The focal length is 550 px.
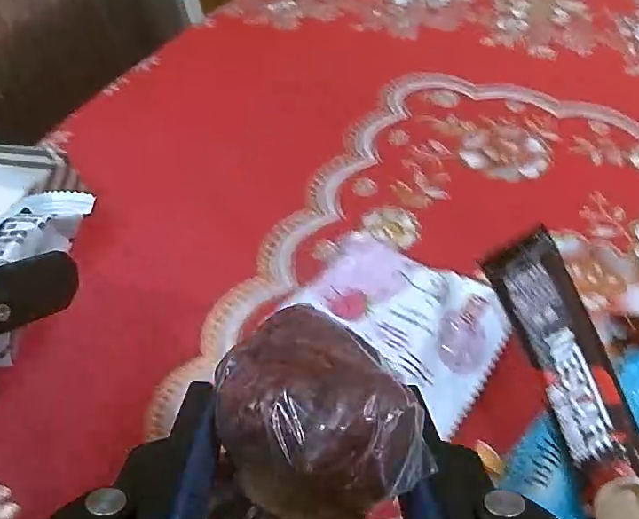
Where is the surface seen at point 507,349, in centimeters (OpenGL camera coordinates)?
(7.1, -3.4, -19.6)

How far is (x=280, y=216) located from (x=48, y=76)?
0.450 metres

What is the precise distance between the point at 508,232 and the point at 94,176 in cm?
24.5

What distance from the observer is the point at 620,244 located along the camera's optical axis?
0.220 meters

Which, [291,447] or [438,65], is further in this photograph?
[438,65]

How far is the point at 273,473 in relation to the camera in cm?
9.2

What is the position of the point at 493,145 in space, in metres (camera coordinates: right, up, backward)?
(0.093, 0.061, -0.277)

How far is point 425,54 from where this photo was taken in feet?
1.161

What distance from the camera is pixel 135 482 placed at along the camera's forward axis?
0.082 m

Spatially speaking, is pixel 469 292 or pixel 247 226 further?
pixel 247 226

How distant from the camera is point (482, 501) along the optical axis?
78 millimetres

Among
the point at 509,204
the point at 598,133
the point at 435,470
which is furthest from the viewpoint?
the point at 598,133

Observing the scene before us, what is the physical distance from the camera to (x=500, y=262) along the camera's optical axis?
0.173 m

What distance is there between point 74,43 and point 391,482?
0.639 m

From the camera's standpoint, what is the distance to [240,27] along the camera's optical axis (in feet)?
1.434

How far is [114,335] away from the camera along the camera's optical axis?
0.232 meters

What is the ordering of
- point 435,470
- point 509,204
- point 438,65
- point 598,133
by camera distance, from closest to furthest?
point 435,470, point 509,204, point 598,133, point 438,65

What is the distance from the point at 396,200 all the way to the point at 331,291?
2.98 inches

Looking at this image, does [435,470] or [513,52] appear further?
[513,52]

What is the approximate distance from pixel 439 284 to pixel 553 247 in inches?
1.89

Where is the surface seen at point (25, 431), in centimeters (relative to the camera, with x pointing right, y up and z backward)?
(-12.7, -7.4, -20.3)

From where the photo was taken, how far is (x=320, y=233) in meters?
0.252

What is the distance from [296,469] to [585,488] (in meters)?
0.089
